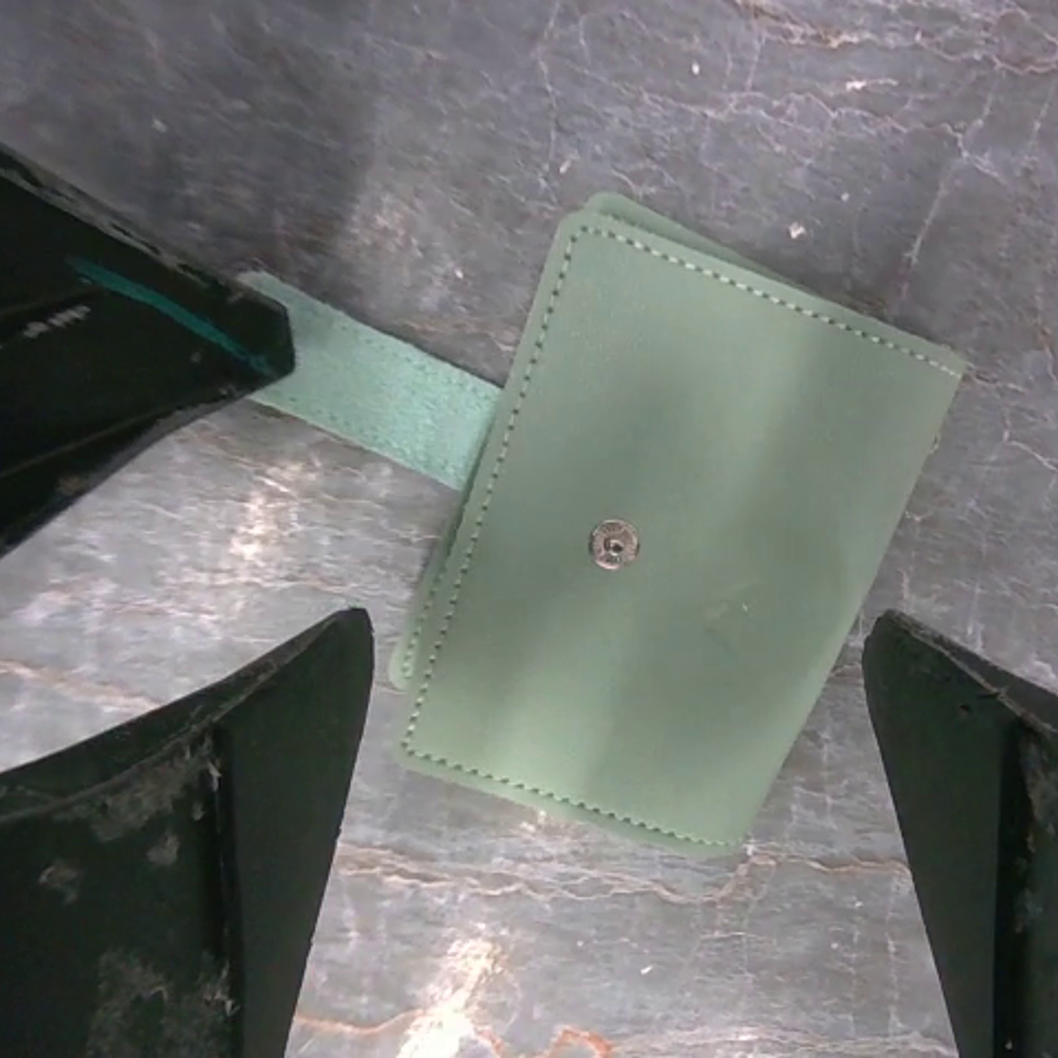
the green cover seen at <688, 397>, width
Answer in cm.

8.0 cm.

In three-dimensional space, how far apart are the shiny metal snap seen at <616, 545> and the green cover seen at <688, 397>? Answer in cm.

3.1 cm.

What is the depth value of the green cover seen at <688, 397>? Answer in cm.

16.0 cm.

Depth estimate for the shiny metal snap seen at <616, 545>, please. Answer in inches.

6.6 in.

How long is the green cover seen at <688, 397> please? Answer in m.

0.117 m.

